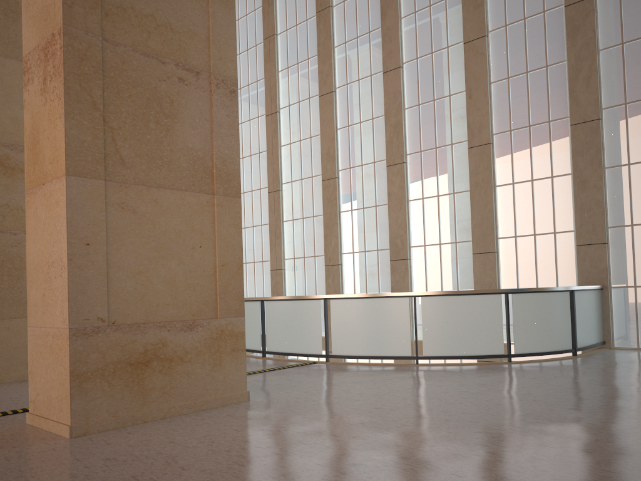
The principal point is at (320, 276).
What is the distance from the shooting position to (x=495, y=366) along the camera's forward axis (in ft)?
41.6

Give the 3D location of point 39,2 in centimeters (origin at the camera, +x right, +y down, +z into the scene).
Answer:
(-411, -401, 809)

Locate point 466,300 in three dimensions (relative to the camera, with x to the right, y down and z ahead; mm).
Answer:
(3495, 576, 13246)

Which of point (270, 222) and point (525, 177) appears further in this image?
point (270, 222)

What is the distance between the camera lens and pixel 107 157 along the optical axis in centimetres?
795

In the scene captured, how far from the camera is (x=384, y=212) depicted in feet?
68.2

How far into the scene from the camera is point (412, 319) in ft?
65.4

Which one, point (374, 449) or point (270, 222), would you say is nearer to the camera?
point (374, 449)

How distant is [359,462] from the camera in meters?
5.88

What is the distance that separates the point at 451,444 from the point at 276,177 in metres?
19.6

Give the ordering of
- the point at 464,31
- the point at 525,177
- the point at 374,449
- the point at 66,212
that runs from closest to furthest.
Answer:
the point at 374,449, the point at 66,212, the point at 525,177, the point at 464,31

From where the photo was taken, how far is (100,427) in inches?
300

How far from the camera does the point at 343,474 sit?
5.51 meters

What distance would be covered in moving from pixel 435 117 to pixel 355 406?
13453mm

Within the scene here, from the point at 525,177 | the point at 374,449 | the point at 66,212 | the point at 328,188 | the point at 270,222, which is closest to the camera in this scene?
the point at 374,449

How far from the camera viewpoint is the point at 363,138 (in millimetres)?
21493

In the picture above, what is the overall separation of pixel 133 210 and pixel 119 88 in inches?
70.7

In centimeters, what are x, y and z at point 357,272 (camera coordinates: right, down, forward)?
(146, -18, 2168)

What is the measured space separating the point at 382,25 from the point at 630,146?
10.1m

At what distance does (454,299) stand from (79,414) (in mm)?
8785

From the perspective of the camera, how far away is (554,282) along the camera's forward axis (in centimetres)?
1655

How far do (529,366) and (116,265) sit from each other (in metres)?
9.16

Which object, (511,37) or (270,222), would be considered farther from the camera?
(270,222)
